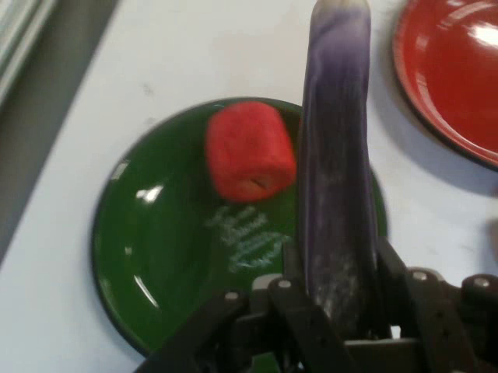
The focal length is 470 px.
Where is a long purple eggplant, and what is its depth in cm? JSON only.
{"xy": [336, 229], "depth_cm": 16.9}
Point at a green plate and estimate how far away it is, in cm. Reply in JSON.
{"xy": [172, 245], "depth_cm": 37.9}
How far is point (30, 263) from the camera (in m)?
0.381
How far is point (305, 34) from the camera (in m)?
0.459
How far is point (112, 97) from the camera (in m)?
0.440
